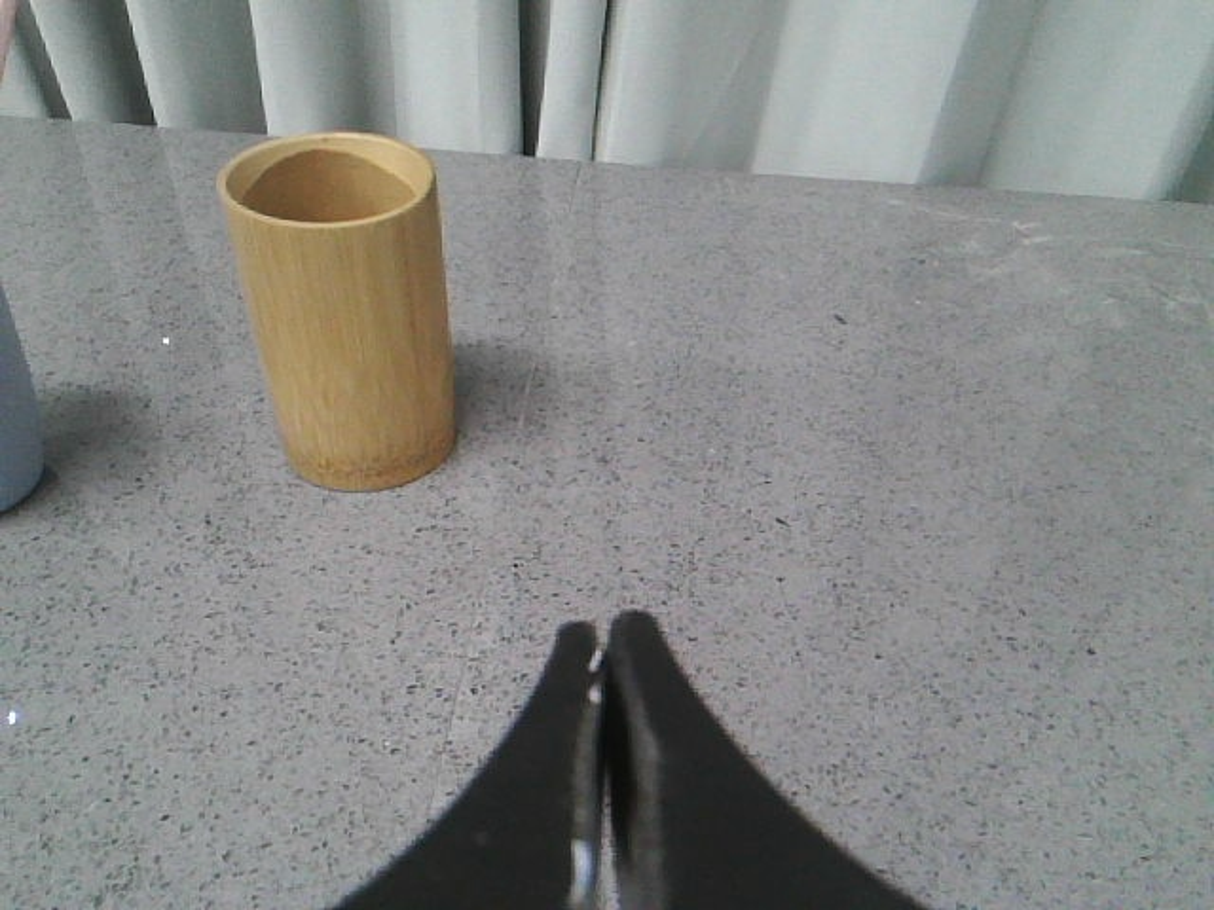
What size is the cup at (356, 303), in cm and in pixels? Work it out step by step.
Actual size ≈ 14.7 cm
Opposite edges: (314, 135), (401, 483)
Apparent size = √((401 − 314)² + (483 − 135)²) = 359 px
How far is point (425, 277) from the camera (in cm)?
36.3
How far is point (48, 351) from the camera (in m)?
0.473
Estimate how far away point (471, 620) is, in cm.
35.6
